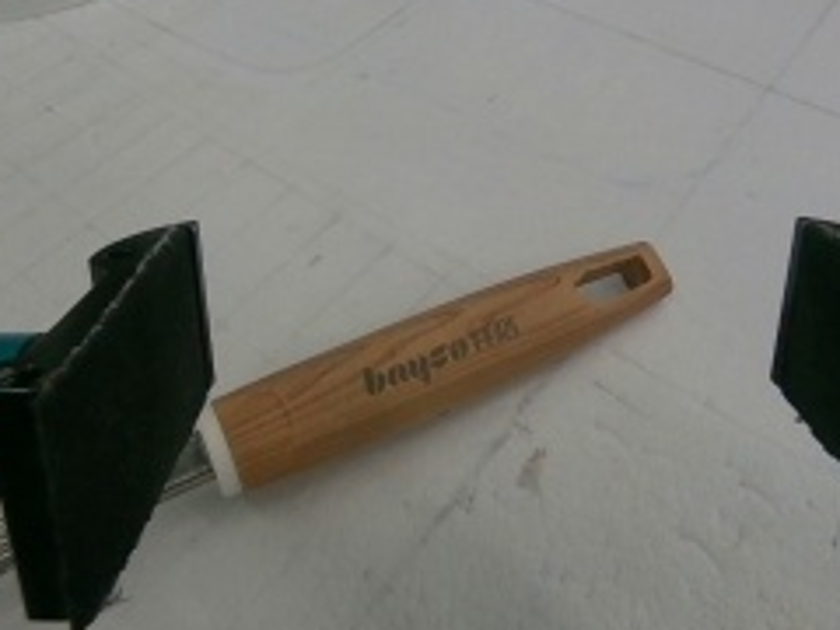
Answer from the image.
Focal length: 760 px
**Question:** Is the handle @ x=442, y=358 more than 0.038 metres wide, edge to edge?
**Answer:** No

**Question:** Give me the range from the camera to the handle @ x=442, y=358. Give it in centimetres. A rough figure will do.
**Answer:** From where the picture was taken, the handle @ x=442, y=358 is about 17 centimetres away.

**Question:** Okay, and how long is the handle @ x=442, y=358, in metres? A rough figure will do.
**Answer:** The maximum extent of the handle @ x=442, y=358 is roughly 0.12 metres.

